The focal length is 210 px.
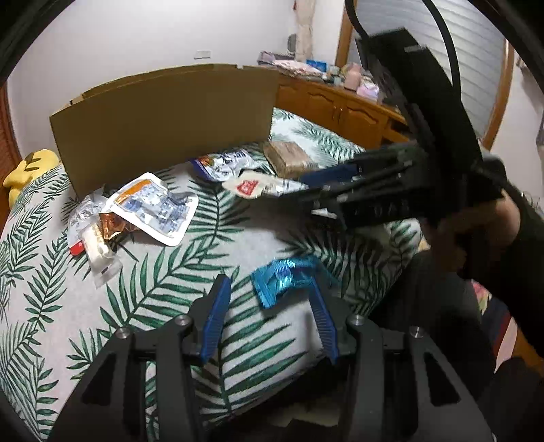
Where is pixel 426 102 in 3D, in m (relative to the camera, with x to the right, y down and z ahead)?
(0.082, -0.064, 0.072)

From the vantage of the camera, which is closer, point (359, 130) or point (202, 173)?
point (202, 173)

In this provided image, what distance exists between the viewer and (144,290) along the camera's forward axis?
0.435ft

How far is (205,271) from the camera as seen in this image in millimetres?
153

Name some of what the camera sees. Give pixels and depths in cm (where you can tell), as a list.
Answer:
- yellow plush toy [27,167]
- wooden cabinet [343,109]: 127.4 cm
- blue foil wrapper [282,275]: 14.3 cm

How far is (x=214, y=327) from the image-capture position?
83 mm

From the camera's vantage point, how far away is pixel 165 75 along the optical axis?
160 millimetres

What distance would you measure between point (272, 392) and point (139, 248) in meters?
0.156

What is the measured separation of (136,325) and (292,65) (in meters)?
2.025

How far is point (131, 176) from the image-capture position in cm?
21.8

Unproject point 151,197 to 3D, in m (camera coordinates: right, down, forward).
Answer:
(-0.113, -0.027, 0.174)

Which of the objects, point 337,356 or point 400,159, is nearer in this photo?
point 337,356

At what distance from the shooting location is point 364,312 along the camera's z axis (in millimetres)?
143

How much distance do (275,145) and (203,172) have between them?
0.106 m

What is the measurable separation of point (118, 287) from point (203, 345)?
11.3cm

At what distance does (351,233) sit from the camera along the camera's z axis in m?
0.199

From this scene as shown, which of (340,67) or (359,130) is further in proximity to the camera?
(340,67)

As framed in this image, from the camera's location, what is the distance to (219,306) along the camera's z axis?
9.6 cm
